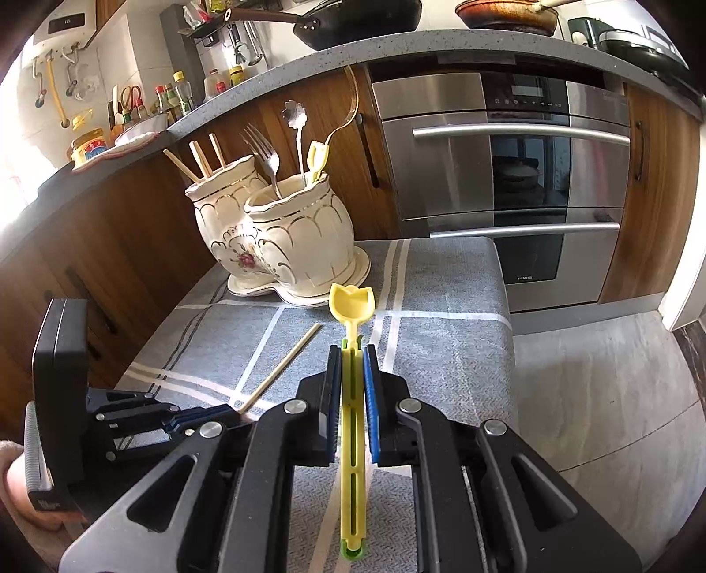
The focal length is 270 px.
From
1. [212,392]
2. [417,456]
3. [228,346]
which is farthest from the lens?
[228,346]

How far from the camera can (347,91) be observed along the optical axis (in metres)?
0.393

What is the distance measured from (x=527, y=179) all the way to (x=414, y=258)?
376 millimetres

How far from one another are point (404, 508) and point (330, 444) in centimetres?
9.8

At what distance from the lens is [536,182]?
43.0 cm

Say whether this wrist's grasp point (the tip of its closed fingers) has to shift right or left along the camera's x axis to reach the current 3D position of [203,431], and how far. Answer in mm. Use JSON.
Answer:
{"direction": "left", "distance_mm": 43}

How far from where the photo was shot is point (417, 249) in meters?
0.299

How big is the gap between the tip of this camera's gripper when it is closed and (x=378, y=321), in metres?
0.112

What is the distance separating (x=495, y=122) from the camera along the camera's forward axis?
377 millimetres

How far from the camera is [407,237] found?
22.57 inches

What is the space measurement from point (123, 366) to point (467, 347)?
1.779 ft

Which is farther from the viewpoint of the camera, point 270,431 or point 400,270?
point 400,270

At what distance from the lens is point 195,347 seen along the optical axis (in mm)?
275

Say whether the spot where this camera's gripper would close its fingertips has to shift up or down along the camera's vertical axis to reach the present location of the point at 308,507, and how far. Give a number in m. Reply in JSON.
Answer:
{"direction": "down", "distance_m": 0.097}

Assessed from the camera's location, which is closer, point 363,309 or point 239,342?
point 363,309

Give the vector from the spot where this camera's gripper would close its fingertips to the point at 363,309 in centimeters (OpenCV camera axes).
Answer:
(0.6, -2.5, 1.9)

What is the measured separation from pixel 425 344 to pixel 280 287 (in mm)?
158

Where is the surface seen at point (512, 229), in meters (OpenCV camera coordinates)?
(0.329, -0.120, 0.469)

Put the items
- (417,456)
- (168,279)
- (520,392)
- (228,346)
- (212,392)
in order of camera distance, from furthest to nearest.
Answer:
(520,392), (168,279), (228,346), (212,392), (417,456)

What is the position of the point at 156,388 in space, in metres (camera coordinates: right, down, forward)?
(-0.217, 0.112, 0.234)

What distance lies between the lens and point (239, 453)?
62mm

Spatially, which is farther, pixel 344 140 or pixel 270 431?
pixel 344 140

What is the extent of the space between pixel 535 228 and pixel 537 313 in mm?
315

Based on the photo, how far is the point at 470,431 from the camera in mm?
69

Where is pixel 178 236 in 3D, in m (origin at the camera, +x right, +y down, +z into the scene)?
(-0.395, -0.123, 0.532)

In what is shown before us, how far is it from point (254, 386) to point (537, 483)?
217 mm

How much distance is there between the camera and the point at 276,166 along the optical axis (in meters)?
0.247
